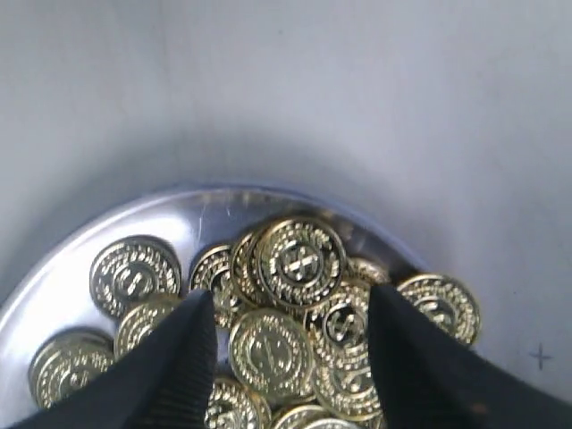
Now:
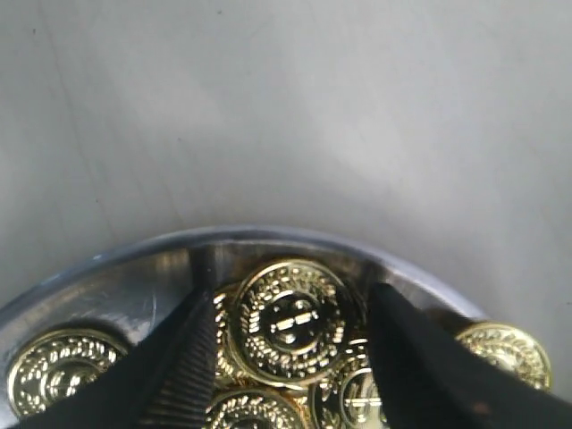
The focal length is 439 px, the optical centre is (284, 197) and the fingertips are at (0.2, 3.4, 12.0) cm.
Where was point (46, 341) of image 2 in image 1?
[123, 245]
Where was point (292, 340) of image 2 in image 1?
[300, 277]
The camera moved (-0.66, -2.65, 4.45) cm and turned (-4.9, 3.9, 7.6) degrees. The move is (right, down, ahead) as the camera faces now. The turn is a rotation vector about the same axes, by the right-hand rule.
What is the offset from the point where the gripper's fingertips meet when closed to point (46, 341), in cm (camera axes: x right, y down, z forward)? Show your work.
Same point in image 1: (123, 245)
Lens distortion: small
With the camera's turn undone = (123, 245) rotated by (4.9, -3.9, -7.6) degrees = (95, 231)
Disparity in y = 231 - 341 = -110 px
Pixels from centre = 231 - 197 = 34 px
Depth = (focal length × move down - pixels from centre × move ahead) / disparity = (439 × (-2.65) - 34 × 4.45) / (-110) = (-1163.35 - 151.3) / (-110) = -1314.65 / (-110) = 12.0 cm
Right of the camera = (x - centre x) × depth / focal length = (46 - 284) × 12.0 / 439 = -6.5 cm
Down from the camera = (y - centre y) × depth / focal length = (341 - 197) × 12.0 / 439 = 3.9 cm
From the fingertips = (right, down, depth) - fingertips = (-6.5, 3.9, 12.0) - (0.2, 3.4, 12.0) = (-6.7, 0.5, 0.0) cm
Would closing now pinch that exact spot? no
